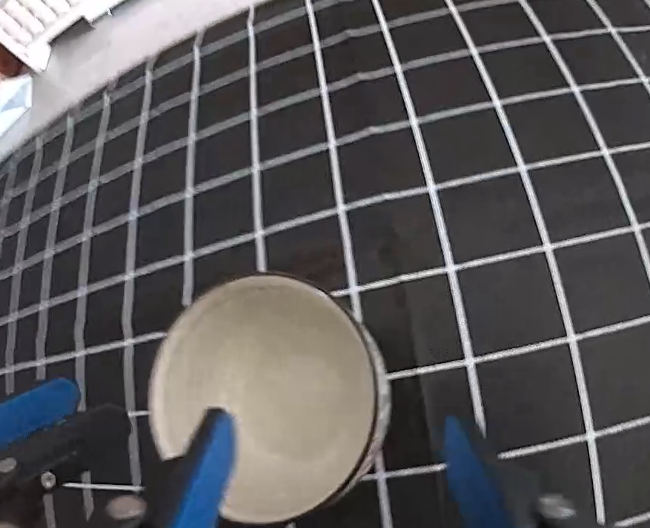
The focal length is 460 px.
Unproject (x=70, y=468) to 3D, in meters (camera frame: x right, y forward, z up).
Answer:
(-0.078, 0.111, -0.060)

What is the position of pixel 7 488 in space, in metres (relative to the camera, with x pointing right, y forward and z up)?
(-0.082, 0.084, -0.055)

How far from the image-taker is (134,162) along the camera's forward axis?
1.077 feet

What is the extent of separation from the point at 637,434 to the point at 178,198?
30.7 cm

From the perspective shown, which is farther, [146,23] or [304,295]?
[146,23]

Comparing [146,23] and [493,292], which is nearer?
[493,292]

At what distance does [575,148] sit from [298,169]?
0.532 ft

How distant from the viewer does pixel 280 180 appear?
27.2cm

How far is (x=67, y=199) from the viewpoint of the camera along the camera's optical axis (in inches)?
13.72

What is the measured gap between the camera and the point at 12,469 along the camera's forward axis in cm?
9.1

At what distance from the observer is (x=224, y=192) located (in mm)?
284

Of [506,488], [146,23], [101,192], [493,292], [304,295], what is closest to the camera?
[506,488]

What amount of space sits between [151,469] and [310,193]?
19.1cm

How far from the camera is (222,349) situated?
197 millimetres

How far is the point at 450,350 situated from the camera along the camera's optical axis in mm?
207

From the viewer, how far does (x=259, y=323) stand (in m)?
0.194

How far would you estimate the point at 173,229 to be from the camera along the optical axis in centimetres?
29.0

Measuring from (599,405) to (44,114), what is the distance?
1.641m

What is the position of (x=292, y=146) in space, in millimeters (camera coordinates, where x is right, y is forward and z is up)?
(-21, 278, 74)

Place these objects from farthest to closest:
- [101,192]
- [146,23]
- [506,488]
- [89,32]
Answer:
[89,32] > [146,23] > [101,192] > [506,488]

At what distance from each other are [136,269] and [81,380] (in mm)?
89

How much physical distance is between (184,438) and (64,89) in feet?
4.979
